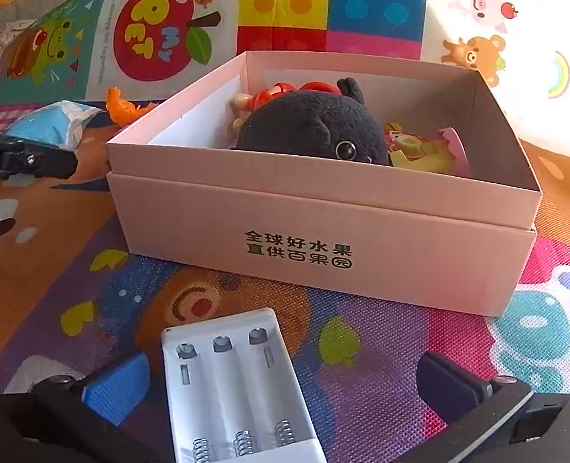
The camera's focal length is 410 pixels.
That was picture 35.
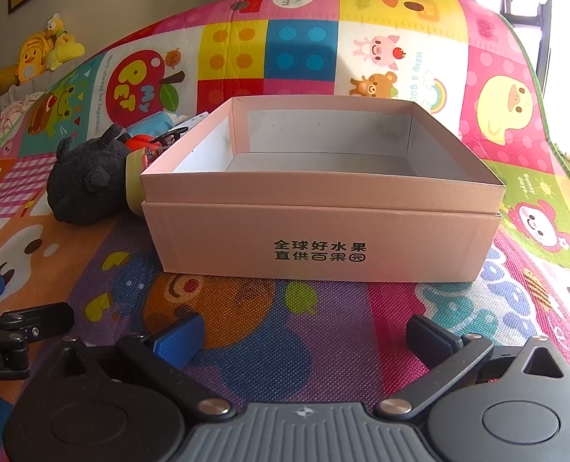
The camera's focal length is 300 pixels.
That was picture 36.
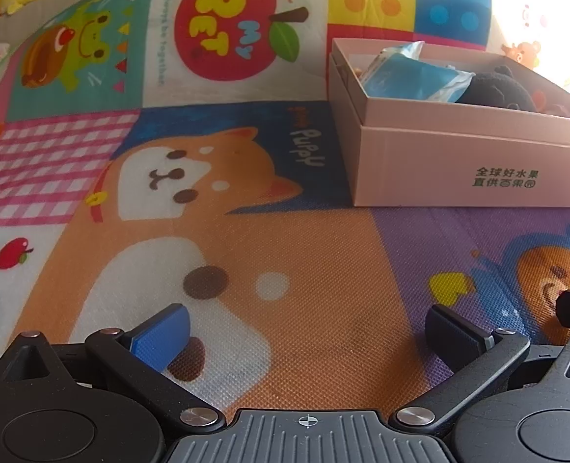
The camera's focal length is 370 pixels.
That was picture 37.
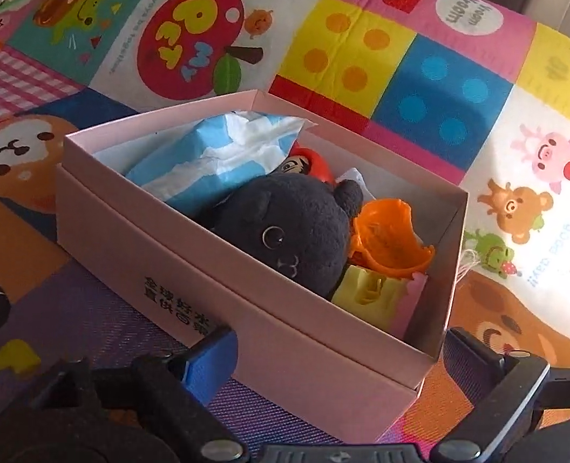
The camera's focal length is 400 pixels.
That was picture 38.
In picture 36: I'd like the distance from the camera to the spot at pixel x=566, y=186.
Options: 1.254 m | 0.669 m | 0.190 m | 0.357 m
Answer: 0.357 m
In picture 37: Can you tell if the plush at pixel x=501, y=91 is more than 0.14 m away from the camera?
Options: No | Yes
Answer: Yes
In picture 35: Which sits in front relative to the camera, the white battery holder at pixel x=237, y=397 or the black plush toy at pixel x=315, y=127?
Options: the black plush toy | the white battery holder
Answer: the white battery holder
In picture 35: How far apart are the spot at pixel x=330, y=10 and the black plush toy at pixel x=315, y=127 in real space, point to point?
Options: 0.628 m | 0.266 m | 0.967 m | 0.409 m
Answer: 0.266 m
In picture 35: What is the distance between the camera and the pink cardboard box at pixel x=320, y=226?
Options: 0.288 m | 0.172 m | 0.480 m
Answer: 0.172 m
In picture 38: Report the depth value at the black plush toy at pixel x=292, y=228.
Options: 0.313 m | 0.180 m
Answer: 0.180 m
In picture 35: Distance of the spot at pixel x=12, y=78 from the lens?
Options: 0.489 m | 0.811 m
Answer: 0.489 m
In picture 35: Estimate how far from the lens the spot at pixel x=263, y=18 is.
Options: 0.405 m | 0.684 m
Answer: 0.405 m
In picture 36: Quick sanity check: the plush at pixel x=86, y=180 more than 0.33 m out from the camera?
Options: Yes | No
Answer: No
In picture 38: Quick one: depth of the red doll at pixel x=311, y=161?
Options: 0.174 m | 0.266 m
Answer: 0.266 m
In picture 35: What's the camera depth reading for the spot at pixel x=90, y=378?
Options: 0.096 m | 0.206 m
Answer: 0.096 m
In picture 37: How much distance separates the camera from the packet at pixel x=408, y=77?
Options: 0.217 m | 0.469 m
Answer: 0.217 m
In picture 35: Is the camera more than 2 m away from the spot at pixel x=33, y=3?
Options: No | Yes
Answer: No
